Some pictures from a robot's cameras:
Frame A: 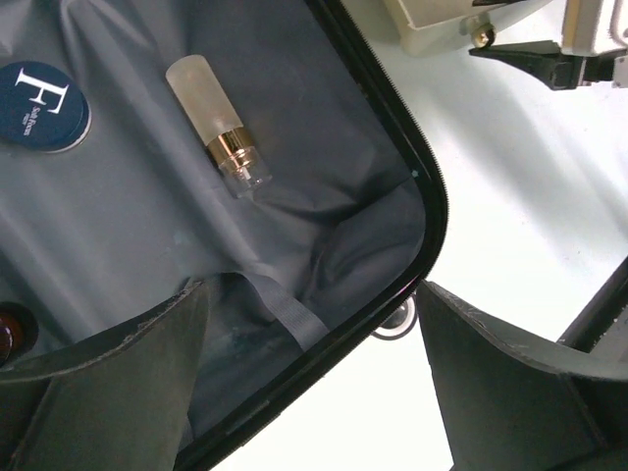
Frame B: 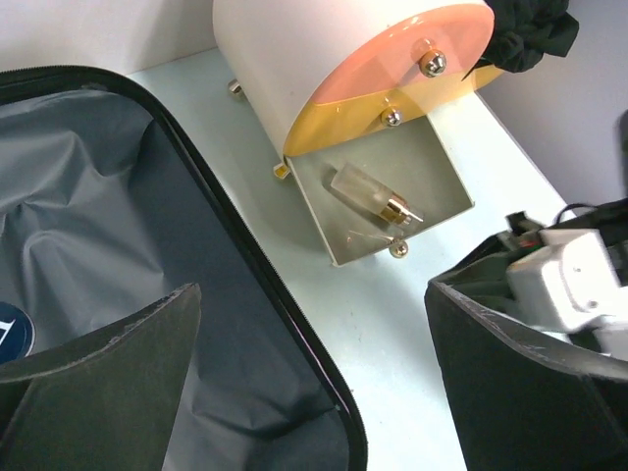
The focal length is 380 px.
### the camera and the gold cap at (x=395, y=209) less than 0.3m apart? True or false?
False.

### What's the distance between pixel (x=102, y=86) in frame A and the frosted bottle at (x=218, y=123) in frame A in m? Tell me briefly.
My estimate is 0.095m.

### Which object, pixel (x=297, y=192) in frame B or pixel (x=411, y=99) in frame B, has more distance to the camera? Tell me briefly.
That's pixel (x=297, y=192) in frame B.

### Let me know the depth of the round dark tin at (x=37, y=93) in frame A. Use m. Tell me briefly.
The camera is 0.284m from the round dark tin at (x=37, y=93) in frame A.

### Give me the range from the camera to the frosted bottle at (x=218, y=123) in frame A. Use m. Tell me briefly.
Close to 0.327m.

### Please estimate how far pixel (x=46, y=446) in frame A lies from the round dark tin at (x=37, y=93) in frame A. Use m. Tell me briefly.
My estimate is 0.311m.

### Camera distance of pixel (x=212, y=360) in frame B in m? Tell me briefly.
I'd say 0.363m.

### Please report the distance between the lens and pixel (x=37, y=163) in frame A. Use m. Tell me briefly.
I'd say 0.299m.

